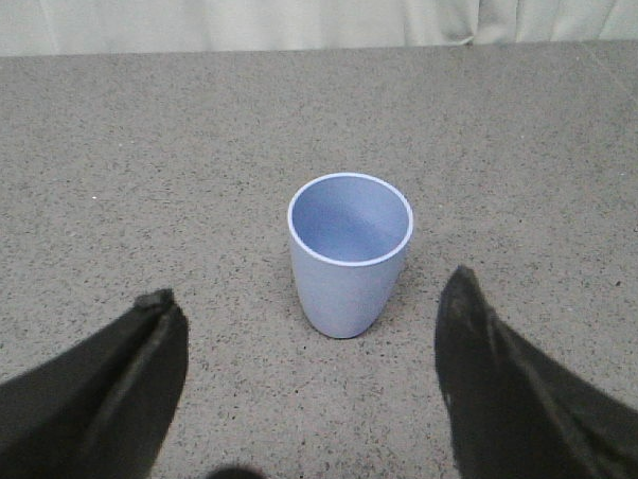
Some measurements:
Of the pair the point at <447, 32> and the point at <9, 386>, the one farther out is the point at <447, 32>.
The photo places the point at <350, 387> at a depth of 14.3 inches.
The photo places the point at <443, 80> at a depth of 24.4 inches.
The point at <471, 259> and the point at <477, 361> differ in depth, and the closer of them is the point at <477, 361>.
